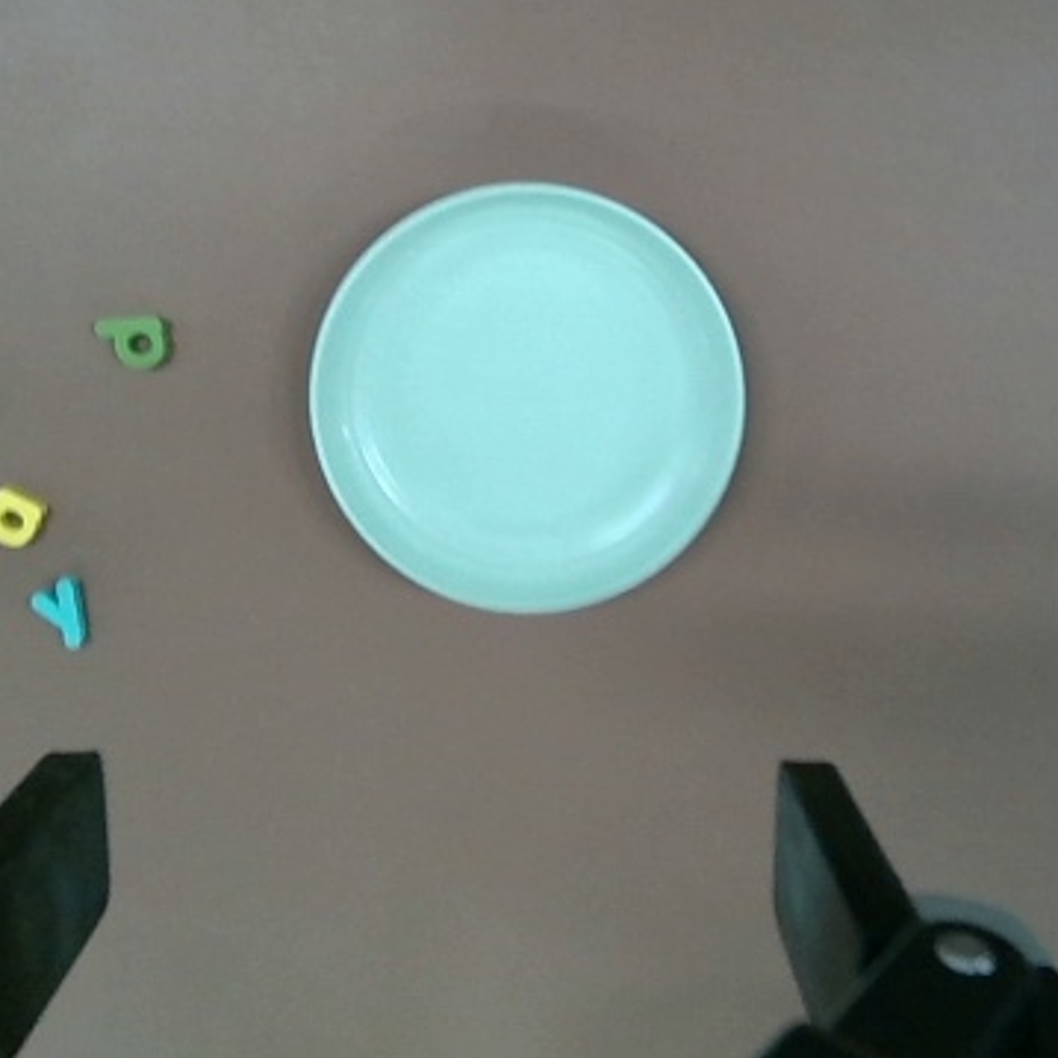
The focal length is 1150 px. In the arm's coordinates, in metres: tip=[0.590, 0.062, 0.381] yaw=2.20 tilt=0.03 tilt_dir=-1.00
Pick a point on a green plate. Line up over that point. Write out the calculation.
Green plate: at (526, 399)
Spot straight below the gripper: (516, 403)
Gap right in the image ≈ 0.004 m
Gap up in the image ≈ 0.002 m
Image right, in the arm's axes = (cos(yaw), sin(yaw)) = (cos(2.20), sin(2.20)) = (-0.589, 0.808)
Image up, in the arm's axes = (-sin(yaw), cos(yaw)) = (-0.808, -0.589)
Move = gap right × image right + gap up × image up = 0.004 × (-0.589, 0.808) + 0.002 × (-0.808, -0.589) = (-0.004, 0.002) m
Goal = tip + move = (0.590, 0.062) + (-0.004, 0.002) = (0.586, 0.064) m
Distance to move = √((-0.004)² + 0.002²) = 0.004 m
Lined up to begin with (within 0.02 m)? 0.004 < 0.02, so yes
